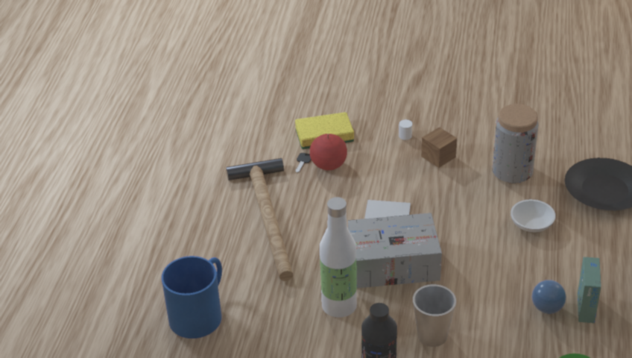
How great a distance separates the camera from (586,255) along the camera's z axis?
2.045 metres

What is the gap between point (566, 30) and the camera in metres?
2.598

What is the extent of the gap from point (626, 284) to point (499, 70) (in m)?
0.667

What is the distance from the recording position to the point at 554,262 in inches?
80.09

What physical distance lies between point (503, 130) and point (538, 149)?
6.93 inches

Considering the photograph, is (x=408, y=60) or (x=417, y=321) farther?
(x=408, y=60)

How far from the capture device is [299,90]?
245.5 centimetres

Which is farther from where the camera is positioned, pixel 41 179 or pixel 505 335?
pixel 41 179

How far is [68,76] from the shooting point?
252.2 cm

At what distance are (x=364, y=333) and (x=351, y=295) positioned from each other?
0.449ft

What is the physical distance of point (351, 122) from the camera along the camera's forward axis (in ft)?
7.752

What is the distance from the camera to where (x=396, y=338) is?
1.812 m

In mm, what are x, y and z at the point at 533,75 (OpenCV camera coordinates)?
(467, -222, 2469)

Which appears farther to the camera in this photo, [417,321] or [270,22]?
[270,22]

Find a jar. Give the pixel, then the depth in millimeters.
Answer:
(515, 143), 2131 millimeters

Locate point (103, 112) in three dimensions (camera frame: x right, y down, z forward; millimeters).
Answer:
(-447, -139, 2415)

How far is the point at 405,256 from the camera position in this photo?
1.962 m

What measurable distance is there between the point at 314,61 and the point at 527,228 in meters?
0.696
